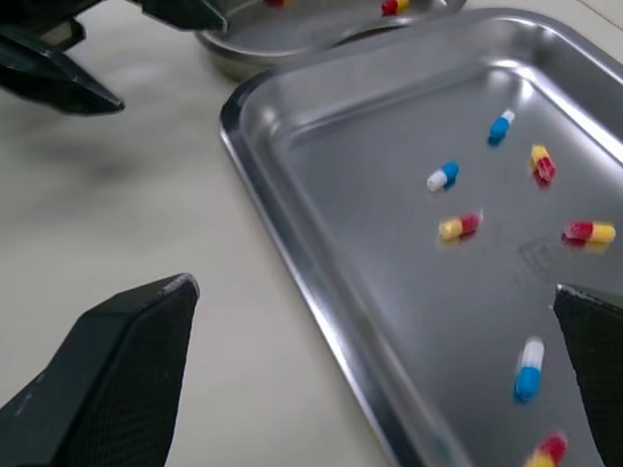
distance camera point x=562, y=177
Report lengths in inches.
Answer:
~10.3 inches.
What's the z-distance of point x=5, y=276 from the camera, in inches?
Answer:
~9.7 inches.
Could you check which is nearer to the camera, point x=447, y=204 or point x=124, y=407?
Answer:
Point x=124, y=407.
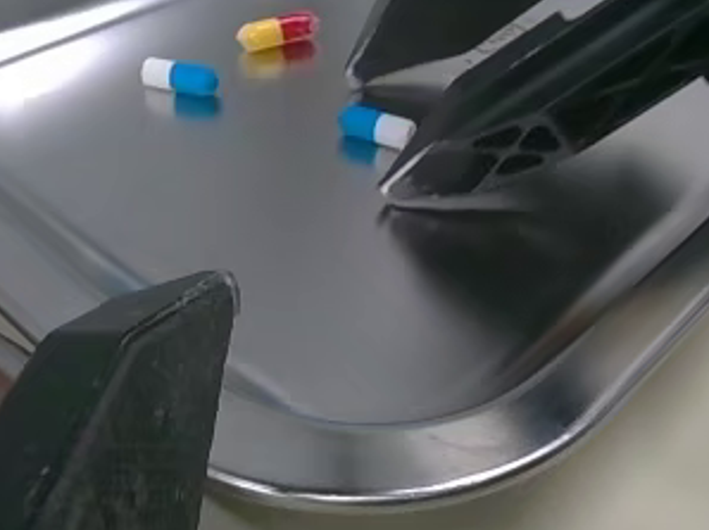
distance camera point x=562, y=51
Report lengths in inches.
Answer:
~6.6 inches.
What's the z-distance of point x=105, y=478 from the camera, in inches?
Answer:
~2.8 inches.
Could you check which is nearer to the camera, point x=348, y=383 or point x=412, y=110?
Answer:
Point x=348, y=383.
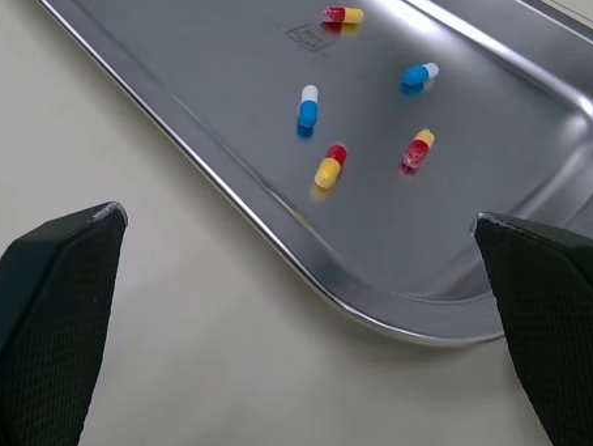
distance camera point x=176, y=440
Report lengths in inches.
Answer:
~5.4 inches.
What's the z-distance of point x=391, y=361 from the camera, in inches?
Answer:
~6.3 inches.
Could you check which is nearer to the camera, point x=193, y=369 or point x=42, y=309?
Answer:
Point x=42, y=309.
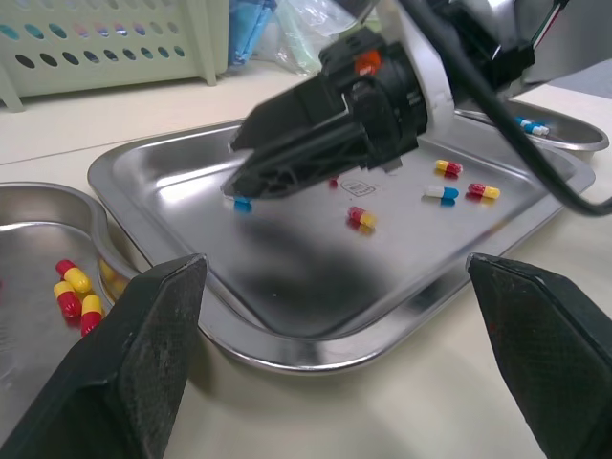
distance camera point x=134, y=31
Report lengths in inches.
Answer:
~15.2 inches.
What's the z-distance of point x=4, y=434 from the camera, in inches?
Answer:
~4.4 inches.
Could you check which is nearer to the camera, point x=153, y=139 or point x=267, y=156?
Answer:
Point x=267, y=156.
